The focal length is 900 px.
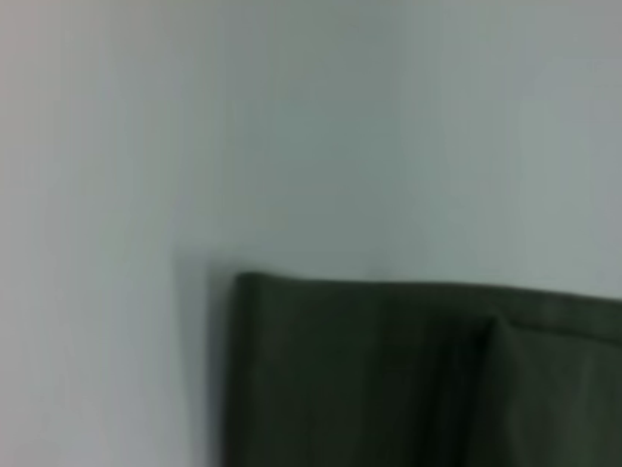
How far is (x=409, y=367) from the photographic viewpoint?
281 millimetres

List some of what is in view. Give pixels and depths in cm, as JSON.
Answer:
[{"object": "table", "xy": [8, 283], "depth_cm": 21.1}, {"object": "shirt", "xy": [482, 458], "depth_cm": 26.7}]

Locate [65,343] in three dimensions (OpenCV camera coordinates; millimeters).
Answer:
(-60, 27, 217)

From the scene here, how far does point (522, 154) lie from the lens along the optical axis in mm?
338

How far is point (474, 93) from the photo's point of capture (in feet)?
1.073

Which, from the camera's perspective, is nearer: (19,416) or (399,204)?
(19,416)

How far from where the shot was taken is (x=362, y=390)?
0.888 ft

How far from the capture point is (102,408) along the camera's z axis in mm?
220

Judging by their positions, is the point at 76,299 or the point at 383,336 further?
the point at 383,336

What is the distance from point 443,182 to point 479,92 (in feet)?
0.134

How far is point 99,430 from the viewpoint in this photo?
0.218 m

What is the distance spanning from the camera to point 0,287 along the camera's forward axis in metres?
0.209

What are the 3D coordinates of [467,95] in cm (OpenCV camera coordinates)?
(5.5, -4.9, 32.4)

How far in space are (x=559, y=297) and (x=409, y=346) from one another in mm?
79

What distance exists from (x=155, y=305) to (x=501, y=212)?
14.5 cm

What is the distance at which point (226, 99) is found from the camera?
25.9 centimetres

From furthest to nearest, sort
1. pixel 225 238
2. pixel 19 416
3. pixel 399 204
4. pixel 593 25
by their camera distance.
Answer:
pixel 593 25 > pixel 399 204 > pixel 225 238 > pixel 19 416

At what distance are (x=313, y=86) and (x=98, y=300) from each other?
0.329 ft
